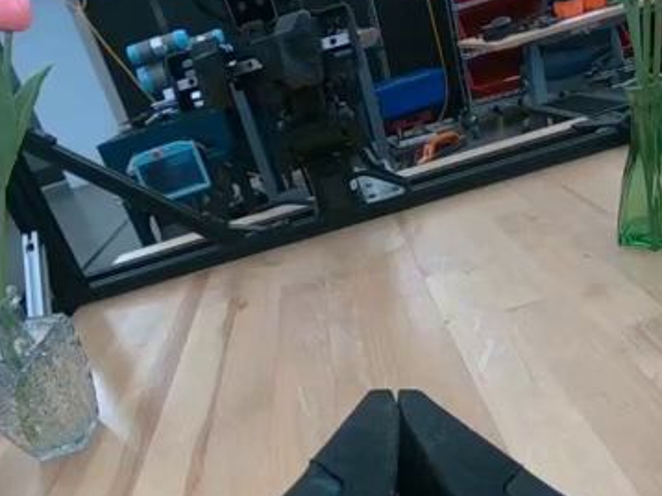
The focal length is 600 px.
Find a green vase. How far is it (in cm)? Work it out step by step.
Pixel: (659, 224)
Edges: (657, 82), (657, 248)
Apparent span = 248 - 82 = 166 px
Real span ≈ 12.6 cm
Distance from the camera = focal length · real span / apparent span = 600 · 12.6 / 166 = 45.5 cm
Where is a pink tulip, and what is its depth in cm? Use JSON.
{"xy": [0, 2], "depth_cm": 43.3}
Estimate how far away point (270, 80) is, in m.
0.575
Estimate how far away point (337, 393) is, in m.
0.424
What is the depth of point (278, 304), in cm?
59.1
